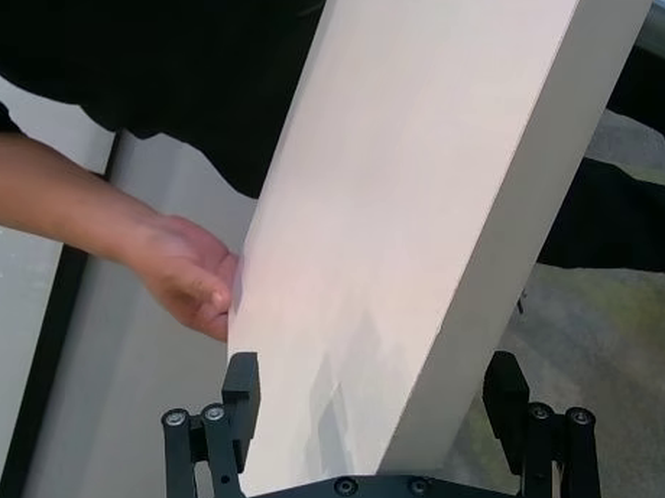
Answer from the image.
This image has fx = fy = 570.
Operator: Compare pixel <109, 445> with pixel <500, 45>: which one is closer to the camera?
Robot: pixel <500, 45>
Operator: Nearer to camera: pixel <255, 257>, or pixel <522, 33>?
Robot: pixel <522, 33>
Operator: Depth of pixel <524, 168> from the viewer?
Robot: 12.9 cm
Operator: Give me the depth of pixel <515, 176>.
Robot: 13.0 cm
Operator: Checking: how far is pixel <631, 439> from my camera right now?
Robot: 101.2 cm
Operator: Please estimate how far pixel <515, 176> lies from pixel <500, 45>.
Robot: 3.9 cm
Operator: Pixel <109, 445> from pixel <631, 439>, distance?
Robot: 114.1 cm
